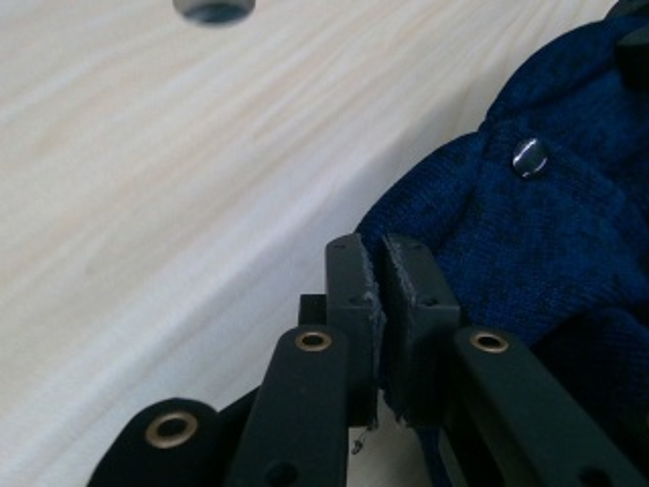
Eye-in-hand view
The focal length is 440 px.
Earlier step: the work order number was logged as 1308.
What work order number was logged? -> Work order 1308
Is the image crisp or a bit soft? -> The image is a bit soft and grainy.
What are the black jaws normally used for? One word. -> Gripping
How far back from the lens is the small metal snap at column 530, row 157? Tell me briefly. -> Around 11.2 centimeters.
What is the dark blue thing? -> It is a piece of fabric, likely a garment.
